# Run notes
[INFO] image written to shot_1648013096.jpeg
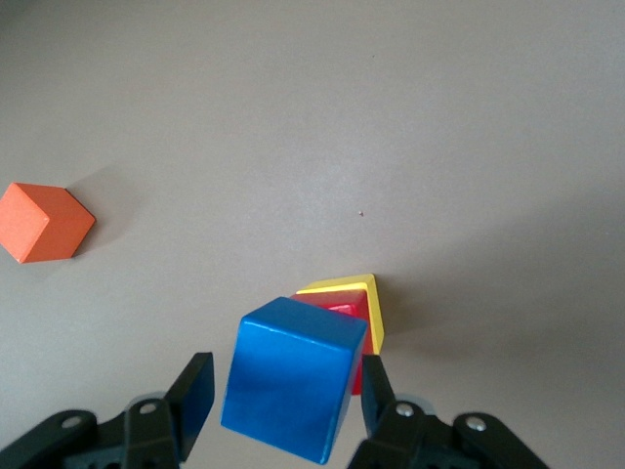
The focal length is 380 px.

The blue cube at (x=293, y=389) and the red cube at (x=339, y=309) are 56 millimeters apart.
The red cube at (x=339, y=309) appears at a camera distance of 195 millimeters.
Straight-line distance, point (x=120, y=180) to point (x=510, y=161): 326 millimeters.
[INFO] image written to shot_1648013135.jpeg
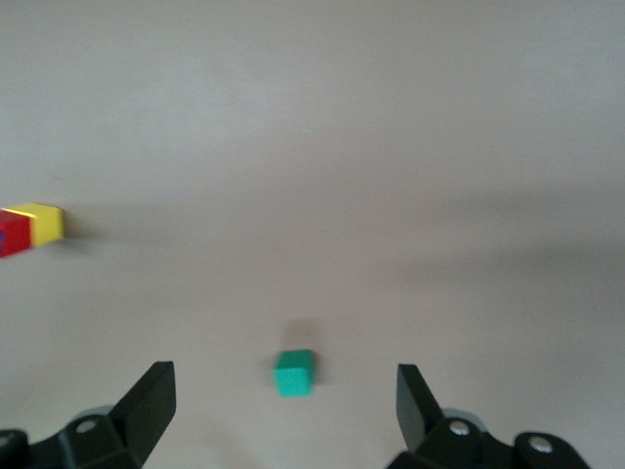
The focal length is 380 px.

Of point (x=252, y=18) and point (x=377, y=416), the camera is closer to point (x=252, y=18).
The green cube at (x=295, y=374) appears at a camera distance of 556 millimeters.
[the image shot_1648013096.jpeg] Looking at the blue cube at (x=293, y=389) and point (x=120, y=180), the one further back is point (x=120, y=180).
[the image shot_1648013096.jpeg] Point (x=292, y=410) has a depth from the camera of 149 millimeters.
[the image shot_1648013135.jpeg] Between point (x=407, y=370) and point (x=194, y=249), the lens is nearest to point (x=407, y=370).
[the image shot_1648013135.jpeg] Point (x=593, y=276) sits 505 millimeters from the camera.
